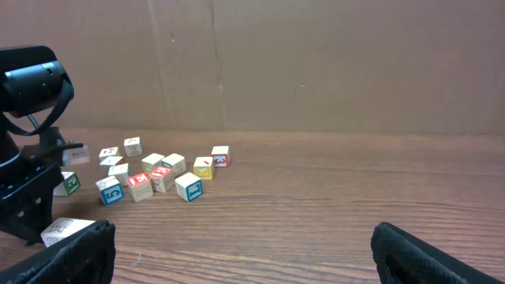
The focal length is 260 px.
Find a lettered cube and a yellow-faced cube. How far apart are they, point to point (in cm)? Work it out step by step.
Lettered cube: pixel (109, 186), depth: about 39.6 cm
Yellow-faced cube: pixel (203, 162), depth: about 45.0 cm
Offset across the image: about 14.2 cm
Depth offset = 45.0 - 39.6 = 5.4 cm
Total distance = sqrt(offset across the image^2 + depth offset^2) = sqrt(14.2^2 + 5.4^2) = 15.2 cm
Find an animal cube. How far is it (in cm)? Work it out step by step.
Position in the image: (188, 182)
Opposite edges: (183, 175), (195, 198)
Span in the image = sqrt((195 - 183)^2 + (198 - 175)^2) = 26 px
True span: about 4.0 cm
Depth = focal length * true span / span in the image = 260 * 4.0 / 26 = 40.0 cm
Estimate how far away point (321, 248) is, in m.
0.31
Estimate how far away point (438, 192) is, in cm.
39.6
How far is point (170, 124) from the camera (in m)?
0.68
